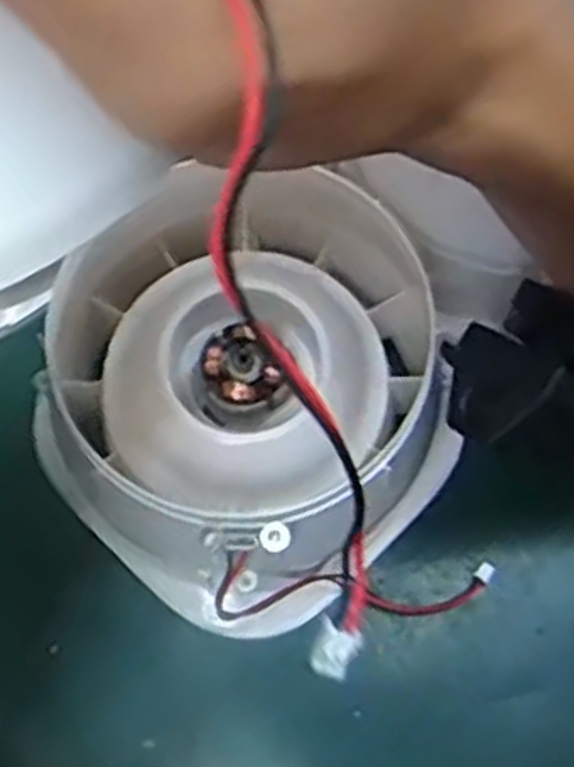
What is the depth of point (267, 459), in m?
0.33
